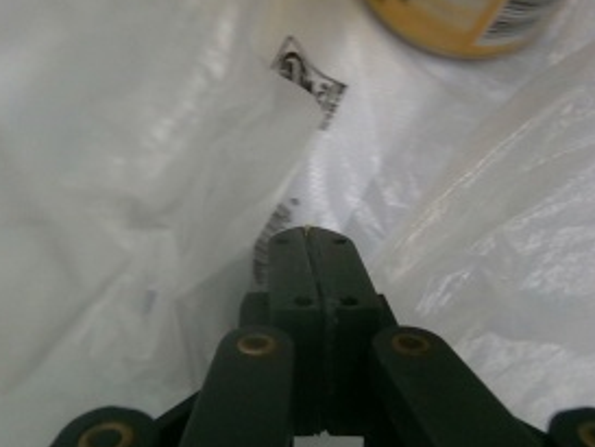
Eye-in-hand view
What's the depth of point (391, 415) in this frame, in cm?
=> 6.5
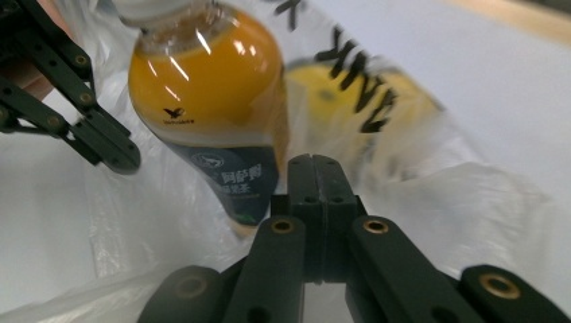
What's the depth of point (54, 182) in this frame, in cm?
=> 26.3
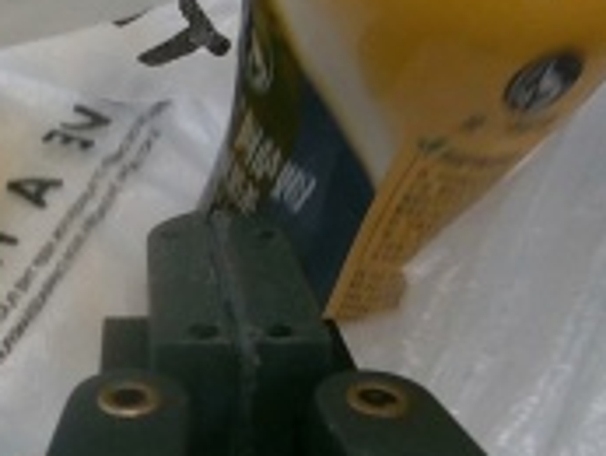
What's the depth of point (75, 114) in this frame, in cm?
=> 24.6
